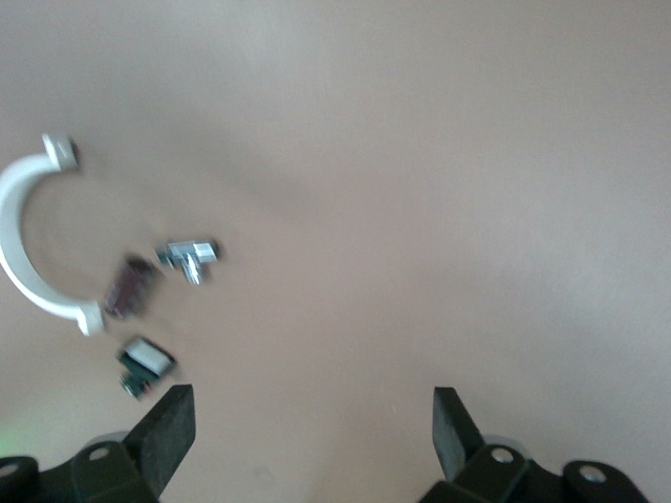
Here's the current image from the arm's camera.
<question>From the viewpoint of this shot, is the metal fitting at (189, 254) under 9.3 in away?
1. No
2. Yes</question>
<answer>1</answer>
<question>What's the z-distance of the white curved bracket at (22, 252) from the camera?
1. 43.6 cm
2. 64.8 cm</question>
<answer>1</answer>
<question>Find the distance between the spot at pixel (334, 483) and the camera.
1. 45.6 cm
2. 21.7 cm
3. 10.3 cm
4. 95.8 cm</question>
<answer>1</answer>
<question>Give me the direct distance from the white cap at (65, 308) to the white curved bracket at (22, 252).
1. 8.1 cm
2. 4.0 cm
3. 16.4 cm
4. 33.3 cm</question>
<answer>1</answer>
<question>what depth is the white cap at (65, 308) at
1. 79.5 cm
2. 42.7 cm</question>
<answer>2</answer>
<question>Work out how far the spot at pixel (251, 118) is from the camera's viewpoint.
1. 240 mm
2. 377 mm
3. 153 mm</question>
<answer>2</answer>
